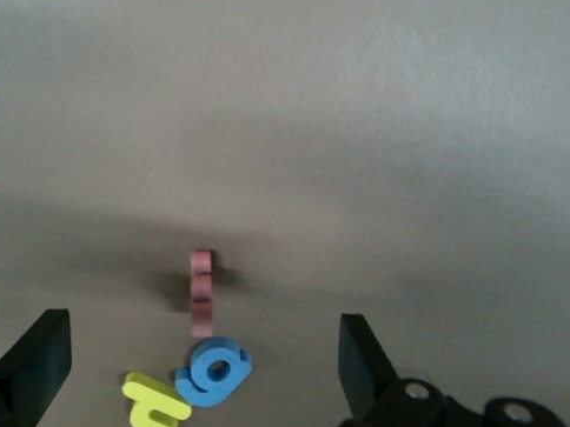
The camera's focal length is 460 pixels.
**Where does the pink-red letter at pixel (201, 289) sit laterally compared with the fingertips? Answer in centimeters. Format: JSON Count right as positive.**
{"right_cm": -0.3}

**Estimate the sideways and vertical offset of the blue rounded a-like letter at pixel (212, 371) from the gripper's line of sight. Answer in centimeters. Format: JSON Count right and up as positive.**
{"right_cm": 0.0, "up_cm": -3.8}

